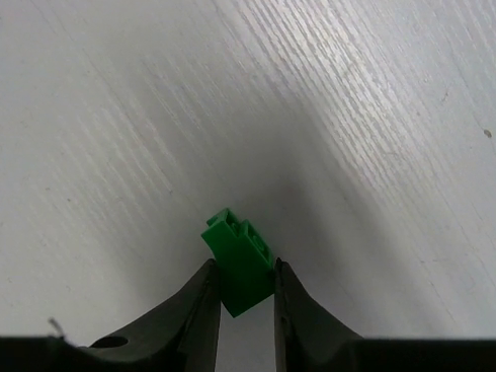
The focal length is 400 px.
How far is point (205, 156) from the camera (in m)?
0.143
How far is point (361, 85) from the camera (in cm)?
13.3
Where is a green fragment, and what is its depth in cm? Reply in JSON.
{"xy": [243, 256], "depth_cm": 13.4}
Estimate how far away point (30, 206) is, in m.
0.152
